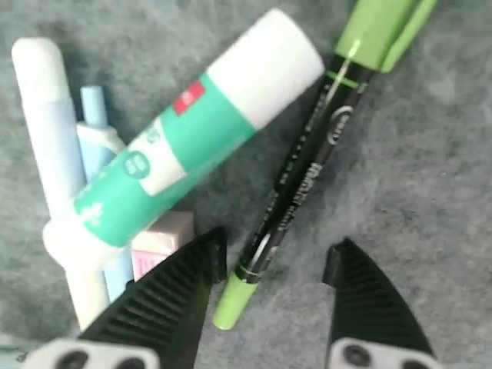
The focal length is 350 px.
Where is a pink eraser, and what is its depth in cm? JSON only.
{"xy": [171, 231], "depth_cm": 11.1}
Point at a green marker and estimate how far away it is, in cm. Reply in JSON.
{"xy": [381, 28], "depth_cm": 8.4}
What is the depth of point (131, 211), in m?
0.095
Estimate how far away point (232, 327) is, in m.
0.139
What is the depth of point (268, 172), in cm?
11.1
